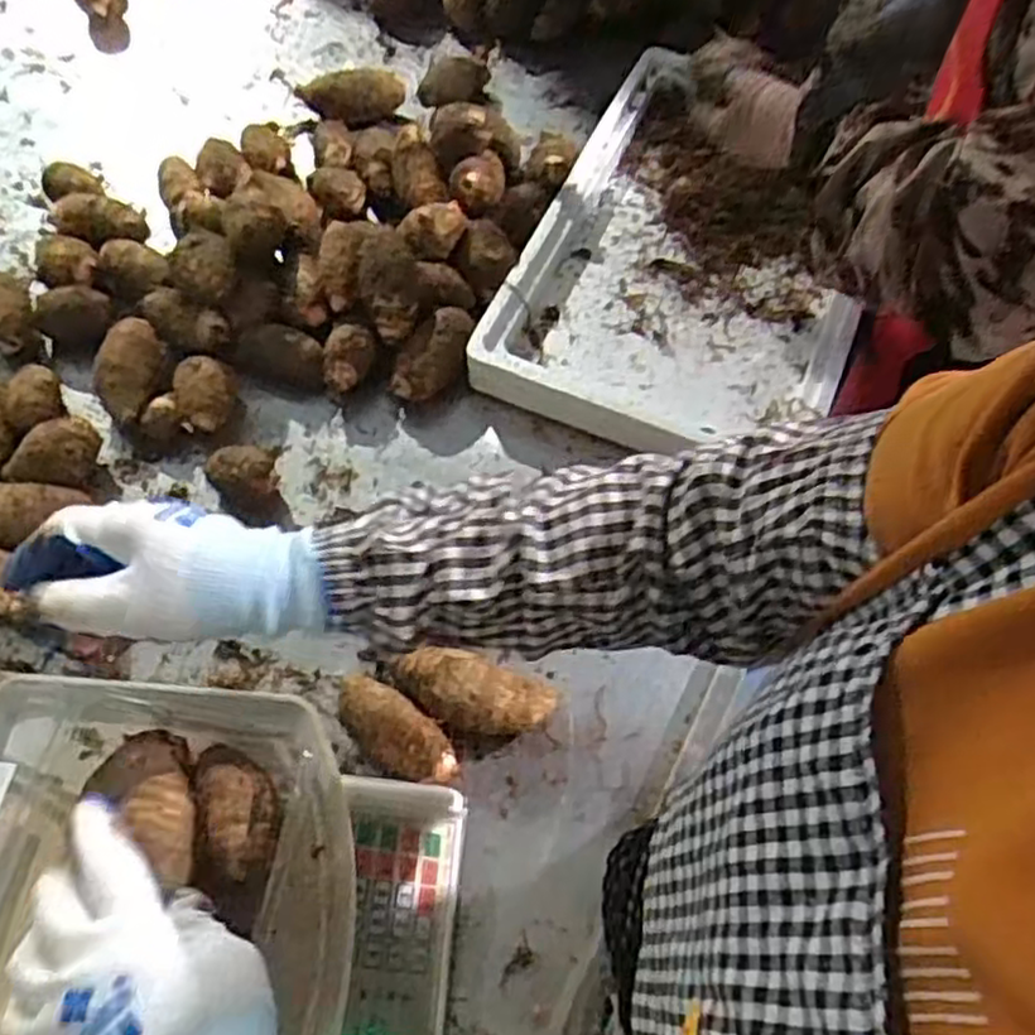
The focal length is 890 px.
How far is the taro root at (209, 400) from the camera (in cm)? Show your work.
Endpoints: (205, 355), (205, 435)
Physical span ~ 6.7 cm
Apparent span = 435 - 355 = 80 px
Depth = focal length * physical span / apparent span = 890 * 6.7 / 80 = 74.5 cm
